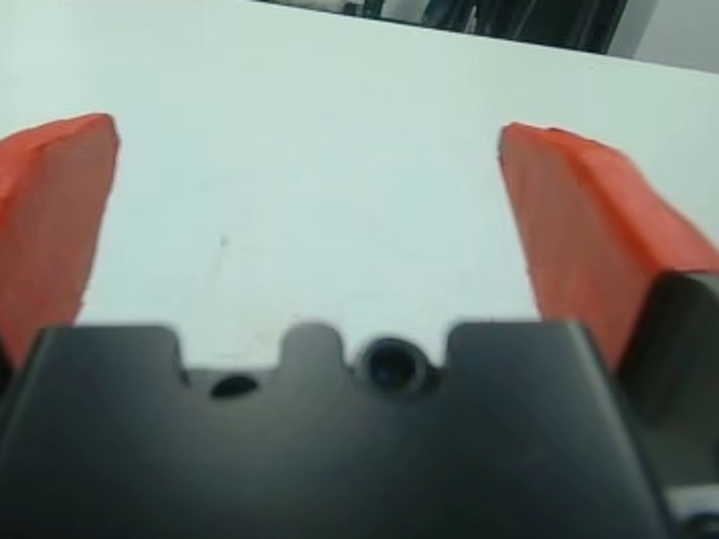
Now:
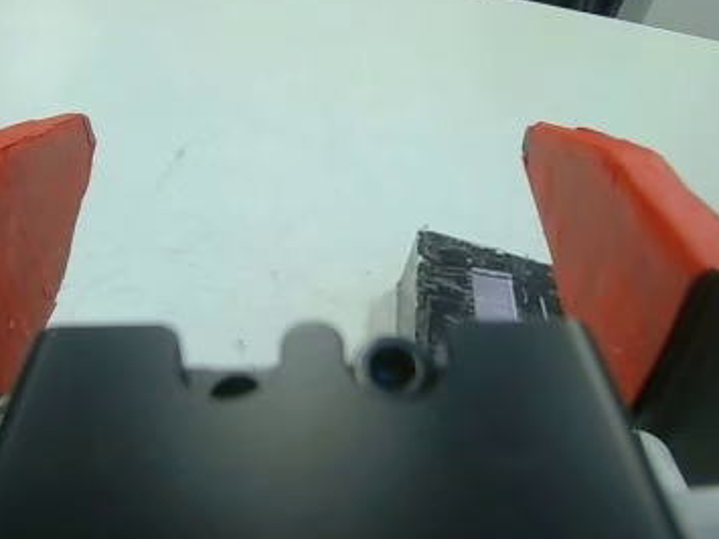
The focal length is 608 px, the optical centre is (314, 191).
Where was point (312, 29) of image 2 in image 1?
[327, 89]
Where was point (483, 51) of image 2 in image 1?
[497, 102]
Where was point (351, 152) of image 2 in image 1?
[382, 226]
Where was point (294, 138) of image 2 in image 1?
[323, 214]
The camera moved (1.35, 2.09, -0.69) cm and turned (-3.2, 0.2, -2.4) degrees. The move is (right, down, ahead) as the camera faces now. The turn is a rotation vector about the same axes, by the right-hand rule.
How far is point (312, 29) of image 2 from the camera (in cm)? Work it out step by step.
In image 1: (327, 89)
Lens distortion: small
Corrected for the turn = (327, 89) rotated by (3.2, -0.2, 2.4) degrees = (330, 54)
Disparity in y = 54 - 29 = 25 px
Pixels from centre = 54 - 191 = -137 px
Depth = (focal length · move down - pixels from centre · move ahead) / disparity = (608 · 2.09 - (-137) · (-0.69)) / 25 = (1270.72 - 94.53) / 25 = 1176.19 / 25 = 47.0 cm
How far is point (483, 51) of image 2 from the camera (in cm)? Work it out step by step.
In image 1: (497, 102)
Lens distortion: small
Corrected for the turn = (497, 102) rotated by (3.2, -0.2, 2.4) degrees = (501, 75)
Disparity in y = 75 - 51 = 24 px
Pixels from centre = 75 - 191 = -116 px
Depth = (focal length · move down - pixels from centre · move ahead) / disparity = (608 · 2.09 - (-116) · (-0.69)) / 24 = (1270.72 - 80.04) / 24 = 1190.68 / 24 = 49.6 cm
